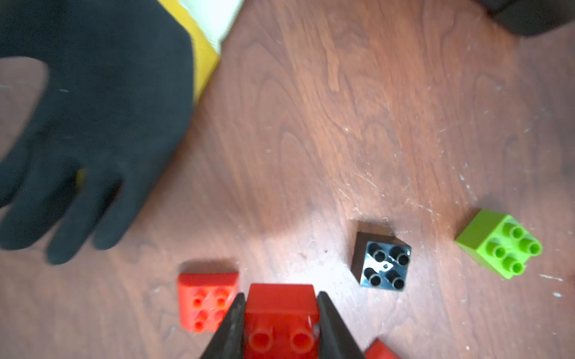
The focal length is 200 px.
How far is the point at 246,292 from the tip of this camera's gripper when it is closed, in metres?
0.08

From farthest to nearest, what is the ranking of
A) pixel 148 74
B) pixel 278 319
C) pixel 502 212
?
pixel 502 212 > pixel 148 74 > pixel 278 319

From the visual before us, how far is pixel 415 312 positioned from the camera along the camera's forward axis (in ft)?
0.54

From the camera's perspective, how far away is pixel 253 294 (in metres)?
0.08

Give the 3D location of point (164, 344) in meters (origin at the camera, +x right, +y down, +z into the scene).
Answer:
(-0.099, 0.125, 0.168)

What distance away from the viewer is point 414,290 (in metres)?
0.16

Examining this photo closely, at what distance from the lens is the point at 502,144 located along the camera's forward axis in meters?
0.15

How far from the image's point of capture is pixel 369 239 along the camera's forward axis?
14.4 cm

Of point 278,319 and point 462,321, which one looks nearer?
point 278,319

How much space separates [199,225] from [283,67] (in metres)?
0.13

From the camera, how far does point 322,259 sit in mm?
162

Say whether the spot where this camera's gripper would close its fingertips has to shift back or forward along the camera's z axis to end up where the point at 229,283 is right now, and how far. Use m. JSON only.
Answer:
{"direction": "forward", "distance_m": 0.051}

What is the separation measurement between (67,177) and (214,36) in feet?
0.44

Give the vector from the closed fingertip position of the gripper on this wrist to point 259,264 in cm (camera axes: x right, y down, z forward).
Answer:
(-1.9, 1.0, 6.7)

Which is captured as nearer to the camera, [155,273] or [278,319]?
[278,319]

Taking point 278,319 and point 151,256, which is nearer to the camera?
point 278,319

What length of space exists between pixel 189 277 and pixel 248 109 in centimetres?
12.8

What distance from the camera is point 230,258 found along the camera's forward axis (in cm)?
16.2

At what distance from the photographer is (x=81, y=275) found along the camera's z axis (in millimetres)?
163

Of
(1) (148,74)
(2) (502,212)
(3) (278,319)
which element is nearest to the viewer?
(3) (278,319)

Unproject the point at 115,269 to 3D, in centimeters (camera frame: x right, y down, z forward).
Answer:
(-13.5, 6.4, 16.2)

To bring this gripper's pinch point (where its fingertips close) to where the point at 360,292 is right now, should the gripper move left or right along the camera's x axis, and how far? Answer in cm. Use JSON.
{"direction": "right", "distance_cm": 6.3}

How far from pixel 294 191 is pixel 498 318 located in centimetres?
19.4

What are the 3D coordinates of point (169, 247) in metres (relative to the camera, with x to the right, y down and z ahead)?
(-0.091, 0.047, 0.161)

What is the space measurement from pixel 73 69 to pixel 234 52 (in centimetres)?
10.5

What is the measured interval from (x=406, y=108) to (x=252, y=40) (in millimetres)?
123

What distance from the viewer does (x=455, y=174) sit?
15.5cm
